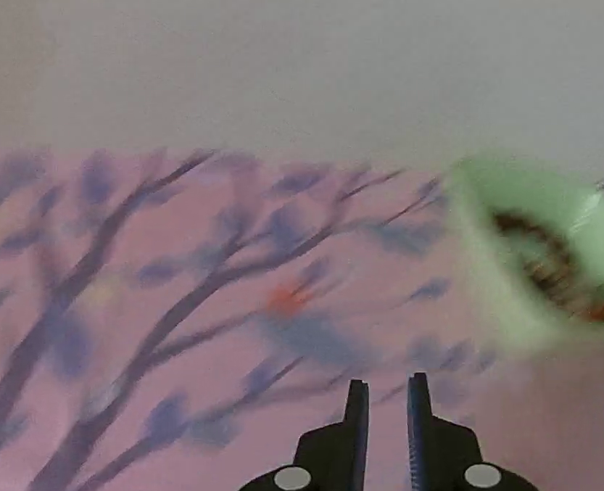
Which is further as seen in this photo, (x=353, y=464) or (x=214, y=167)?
(x=214, y=167)

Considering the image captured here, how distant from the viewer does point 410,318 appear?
0.854 ft

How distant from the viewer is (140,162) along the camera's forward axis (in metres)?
0.323

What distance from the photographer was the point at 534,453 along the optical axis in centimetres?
19.8

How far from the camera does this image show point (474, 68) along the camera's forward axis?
11.29 inches

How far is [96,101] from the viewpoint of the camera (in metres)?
0.288

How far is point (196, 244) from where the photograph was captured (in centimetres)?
27.8

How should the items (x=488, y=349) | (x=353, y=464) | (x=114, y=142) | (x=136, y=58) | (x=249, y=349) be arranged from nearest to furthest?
1. (x=353, y=464)
2. (x=249, y=349)
3. (x=488, y=349)
4. (x=136, y=58)
5. (x=114, y=142)

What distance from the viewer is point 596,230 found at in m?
0.333

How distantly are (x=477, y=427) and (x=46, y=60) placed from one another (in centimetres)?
36.0

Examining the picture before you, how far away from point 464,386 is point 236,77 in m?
0.245

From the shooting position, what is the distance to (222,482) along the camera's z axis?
17.3 cm

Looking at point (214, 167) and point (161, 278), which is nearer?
point (161, 278)

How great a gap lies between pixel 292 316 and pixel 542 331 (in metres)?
0.141

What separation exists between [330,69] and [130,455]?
10.18 inches

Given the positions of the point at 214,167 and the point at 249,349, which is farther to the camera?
the point at 214,167

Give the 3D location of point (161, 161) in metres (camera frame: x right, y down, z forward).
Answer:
(-0.109, -0.064, 0.326)

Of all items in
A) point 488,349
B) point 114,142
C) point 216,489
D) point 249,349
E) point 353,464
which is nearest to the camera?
point 353,464

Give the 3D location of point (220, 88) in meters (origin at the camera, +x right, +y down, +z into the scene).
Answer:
(-0.059, -0.109, 0.294)

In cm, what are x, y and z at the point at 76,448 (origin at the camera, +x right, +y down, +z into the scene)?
(-10.8, 8.8, 17.1)

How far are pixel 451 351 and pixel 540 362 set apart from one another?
6.4 centimetres

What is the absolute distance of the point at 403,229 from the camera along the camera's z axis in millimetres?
324

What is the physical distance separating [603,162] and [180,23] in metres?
0.376
